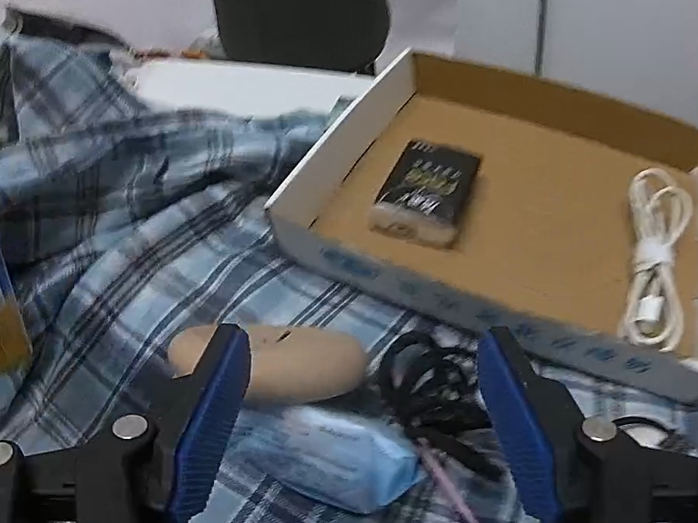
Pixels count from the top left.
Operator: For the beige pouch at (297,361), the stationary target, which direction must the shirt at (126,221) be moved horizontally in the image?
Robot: Right
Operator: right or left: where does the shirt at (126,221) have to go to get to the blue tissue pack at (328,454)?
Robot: Right
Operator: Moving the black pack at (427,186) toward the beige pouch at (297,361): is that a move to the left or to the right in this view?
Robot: Left
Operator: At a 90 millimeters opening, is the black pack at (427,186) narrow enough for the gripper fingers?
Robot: Yes
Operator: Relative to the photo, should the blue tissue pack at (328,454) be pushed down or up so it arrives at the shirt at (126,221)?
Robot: Up
